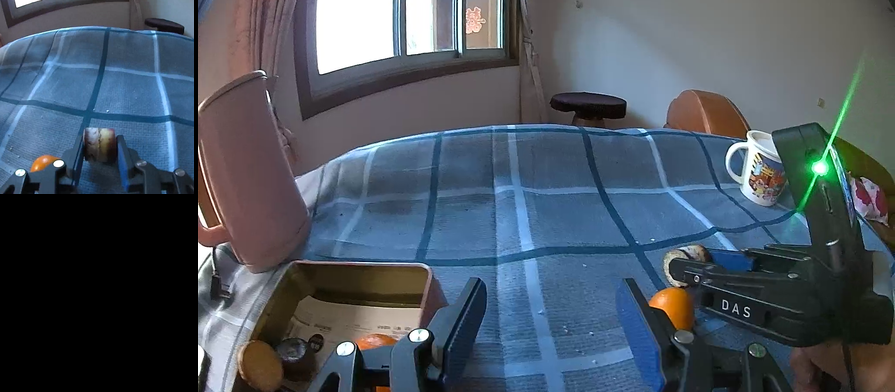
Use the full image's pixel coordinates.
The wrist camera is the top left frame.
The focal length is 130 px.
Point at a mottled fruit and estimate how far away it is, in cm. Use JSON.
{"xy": [100, 144], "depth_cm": 10.6}
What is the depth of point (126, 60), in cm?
23.4
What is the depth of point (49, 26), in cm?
103.3
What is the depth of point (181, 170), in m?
0.063
